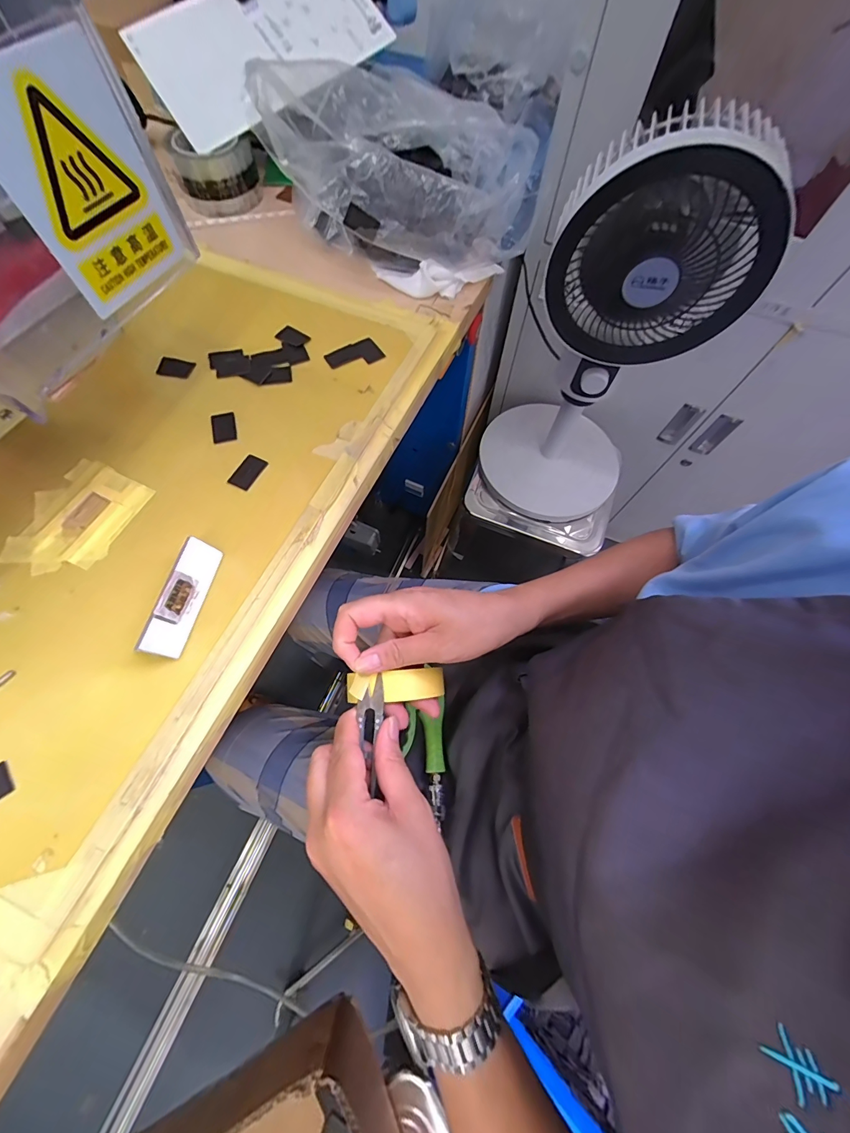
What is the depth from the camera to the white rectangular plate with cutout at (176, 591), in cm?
29.9
